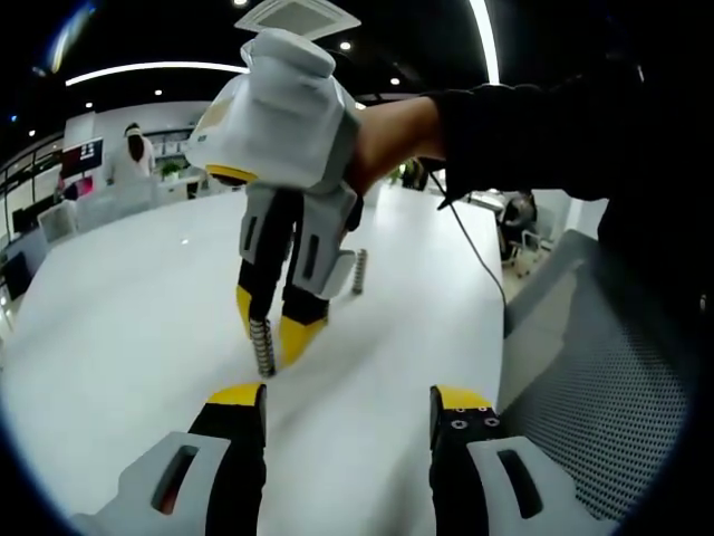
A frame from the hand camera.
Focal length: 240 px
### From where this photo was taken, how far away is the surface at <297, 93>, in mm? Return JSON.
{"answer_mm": 68}

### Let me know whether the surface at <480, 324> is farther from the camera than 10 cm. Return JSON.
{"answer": true}

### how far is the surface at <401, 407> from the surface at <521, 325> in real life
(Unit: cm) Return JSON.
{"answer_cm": 25.0}

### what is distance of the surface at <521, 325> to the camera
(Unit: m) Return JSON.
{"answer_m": 0.287}

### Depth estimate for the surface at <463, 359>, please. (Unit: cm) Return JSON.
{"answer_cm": 21.7}

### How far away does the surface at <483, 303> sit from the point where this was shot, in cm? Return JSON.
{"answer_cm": 32.4}

